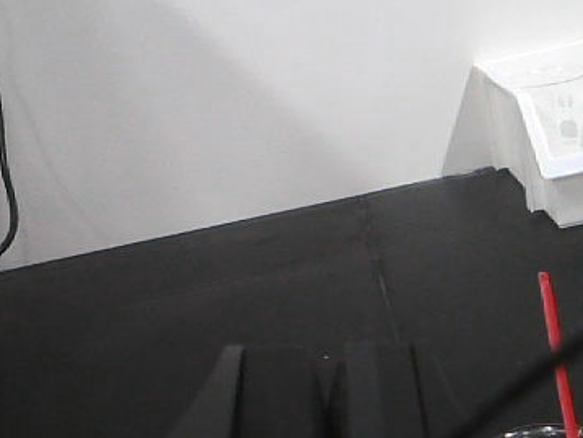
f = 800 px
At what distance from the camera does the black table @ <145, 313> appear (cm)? Depth: 69.1 centimeters.
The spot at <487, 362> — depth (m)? It's roughly 0.493 meters from the lens.
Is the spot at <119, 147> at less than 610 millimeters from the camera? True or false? false
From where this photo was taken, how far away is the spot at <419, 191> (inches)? 32.6 inches.
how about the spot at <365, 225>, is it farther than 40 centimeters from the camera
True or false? true
